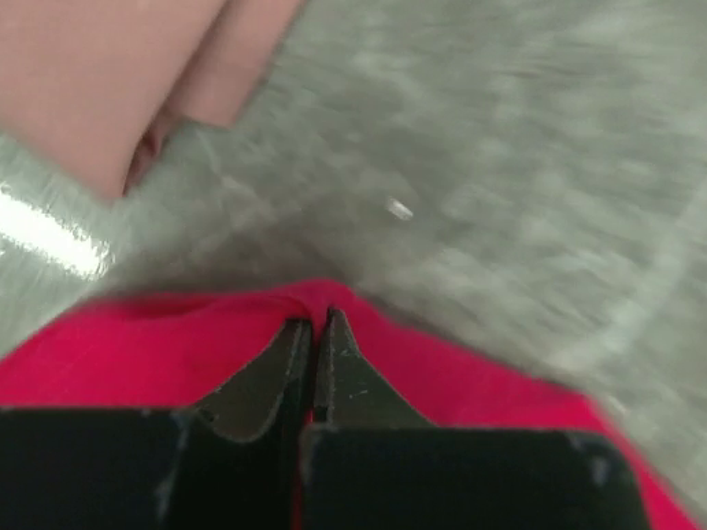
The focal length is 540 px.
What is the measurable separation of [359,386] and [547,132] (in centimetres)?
18.5

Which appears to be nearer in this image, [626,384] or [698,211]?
[698,211]

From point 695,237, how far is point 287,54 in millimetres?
225

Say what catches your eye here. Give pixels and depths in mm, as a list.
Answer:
- red t-shirt (482, 401): 258 mm
- pale folded shirt (70, 33): 140 mm

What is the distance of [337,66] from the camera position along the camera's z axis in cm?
20.2

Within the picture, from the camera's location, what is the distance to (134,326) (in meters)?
0.187

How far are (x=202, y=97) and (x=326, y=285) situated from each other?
9.0cm

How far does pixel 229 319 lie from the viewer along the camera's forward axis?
0.641ft

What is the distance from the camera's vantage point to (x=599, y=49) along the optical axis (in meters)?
0.229

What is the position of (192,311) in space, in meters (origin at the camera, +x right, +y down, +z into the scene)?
(-0.059, 0.017, 0.196)

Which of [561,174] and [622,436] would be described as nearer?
[561,174]

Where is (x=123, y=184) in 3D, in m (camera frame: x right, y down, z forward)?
(-0.070, -0.025, 0.161)

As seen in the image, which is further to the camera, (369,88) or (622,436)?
(622,436)

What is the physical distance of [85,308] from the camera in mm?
203

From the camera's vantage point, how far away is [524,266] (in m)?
0.253

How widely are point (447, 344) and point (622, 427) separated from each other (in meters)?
0.131

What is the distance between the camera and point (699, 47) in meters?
0.242

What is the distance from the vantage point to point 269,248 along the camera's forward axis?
217 mm
